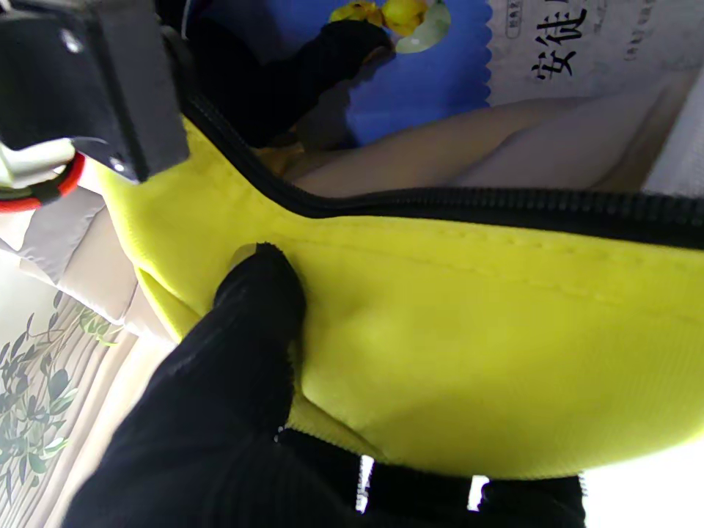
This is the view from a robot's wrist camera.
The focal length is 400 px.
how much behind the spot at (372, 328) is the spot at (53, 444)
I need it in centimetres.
49.6 centimetres.

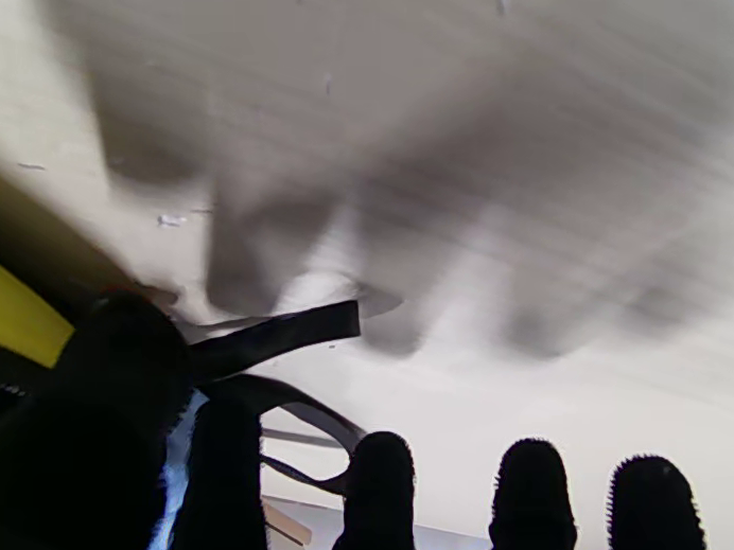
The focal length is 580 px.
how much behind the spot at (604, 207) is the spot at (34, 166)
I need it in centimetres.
2.1 centimetres.

